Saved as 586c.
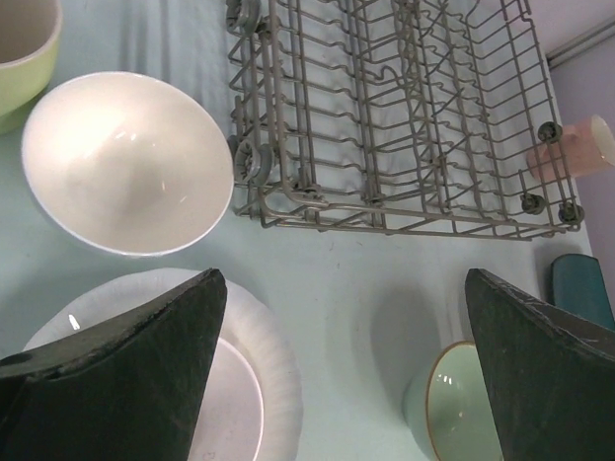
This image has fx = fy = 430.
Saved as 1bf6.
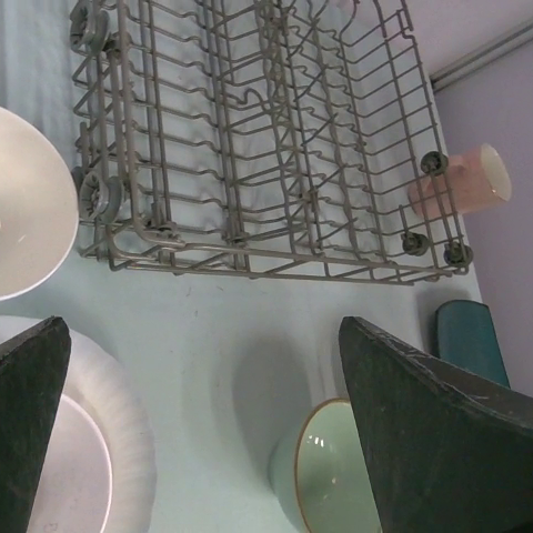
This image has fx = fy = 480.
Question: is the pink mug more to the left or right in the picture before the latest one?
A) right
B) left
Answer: A

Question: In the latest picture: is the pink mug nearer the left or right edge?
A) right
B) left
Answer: A

